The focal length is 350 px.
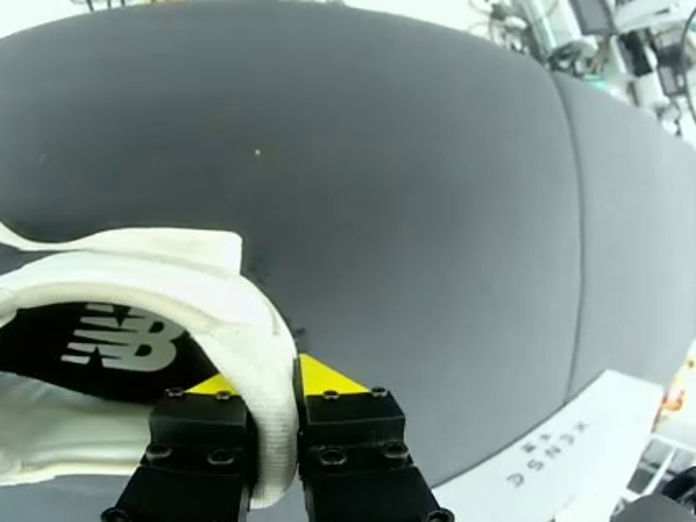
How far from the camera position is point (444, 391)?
247 mm

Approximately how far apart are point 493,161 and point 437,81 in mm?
75

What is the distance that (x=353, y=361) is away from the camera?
21.6 cm

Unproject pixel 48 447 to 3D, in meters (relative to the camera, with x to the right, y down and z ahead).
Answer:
(-0.117, 0.084, 0.088)

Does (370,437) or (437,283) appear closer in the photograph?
(370,437)

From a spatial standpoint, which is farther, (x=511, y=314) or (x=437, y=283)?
(x=511, y=314)

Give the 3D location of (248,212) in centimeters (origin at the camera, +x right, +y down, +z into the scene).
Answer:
(-5.5, -2.7, 18.5)

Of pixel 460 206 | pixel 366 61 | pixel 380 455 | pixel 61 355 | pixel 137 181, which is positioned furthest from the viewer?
pixel 460 206

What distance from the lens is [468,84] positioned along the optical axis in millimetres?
238

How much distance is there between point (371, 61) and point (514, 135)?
14.0 centimetres

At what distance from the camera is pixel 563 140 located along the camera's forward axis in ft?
0.952

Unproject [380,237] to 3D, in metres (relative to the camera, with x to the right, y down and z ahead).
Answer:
(0.020, -0.014, 0.215)

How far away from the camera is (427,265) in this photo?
23.0cm

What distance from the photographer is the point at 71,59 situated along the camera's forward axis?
5.28 inches

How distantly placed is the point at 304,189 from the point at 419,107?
0.103m

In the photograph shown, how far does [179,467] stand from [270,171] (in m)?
0.159

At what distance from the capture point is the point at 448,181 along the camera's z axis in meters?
0.233

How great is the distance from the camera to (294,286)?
197mm

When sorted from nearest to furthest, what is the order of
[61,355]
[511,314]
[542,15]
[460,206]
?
1. [61,355]
2. [460,206]
3. [511,314]
4. [542,15]

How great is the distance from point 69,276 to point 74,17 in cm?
19.5

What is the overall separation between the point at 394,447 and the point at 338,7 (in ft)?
0.826

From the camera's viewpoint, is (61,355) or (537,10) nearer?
(61,355)

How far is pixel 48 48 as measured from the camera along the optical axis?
12.5cm
